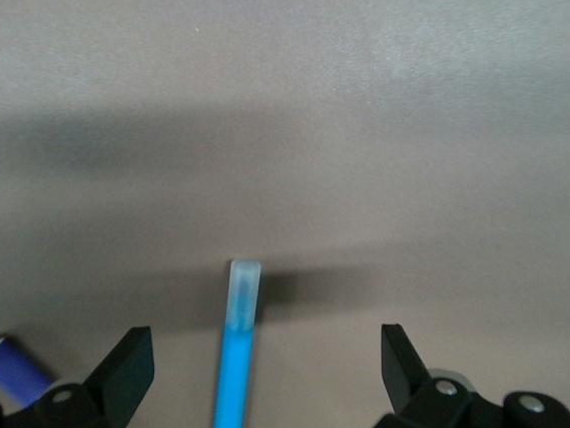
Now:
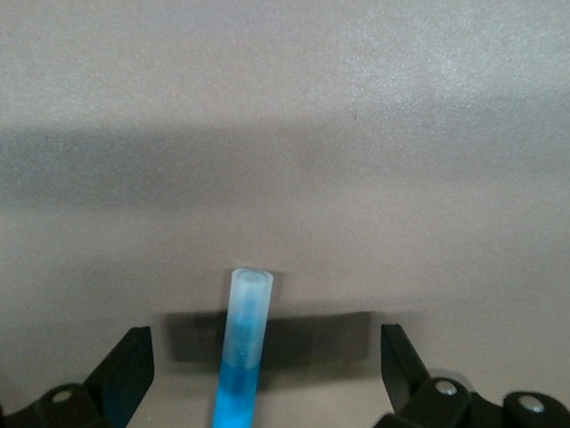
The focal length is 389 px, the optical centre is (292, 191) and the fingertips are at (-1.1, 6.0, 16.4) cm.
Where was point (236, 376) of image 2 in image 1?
[236, 336]
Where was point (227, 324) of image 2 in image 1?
[228, 298]
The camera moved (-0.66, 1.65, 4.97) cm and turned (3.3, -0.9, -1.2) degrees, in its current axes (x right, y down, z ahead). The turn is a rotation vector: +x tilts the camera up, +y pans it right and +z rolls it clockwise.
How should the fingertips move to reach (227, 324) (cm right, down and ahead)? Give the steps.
Same point in image 1: (228, 298)
Lens distortion: small
Without the rotation = (228, 298) rotated by (-3.3, 0.9, 1.2) degrees = (231, 321)
Parallax in x = 231 − 227 = 4 px, too small to triangulate
Depth ≈ 14.6 cm
Right of the camera = (x − centre x) × depth ÷ focal length = (227 − 292) × 14.6 ÷ 389 = -2.4 cm
Down from the camera = (y − centre y) × depth ÷ focal length = (324 − 191) × 14.6 ÷ 389 = 5.0 cm
Offset = (right, down, depth) − fingertips = (-2.4, 5.0, 14.6) − (-1.1, 6.0, 16.4) = (-1.3, -1.0, -1.8) cm
If I closed now, would that point be between the fingertips? maybe
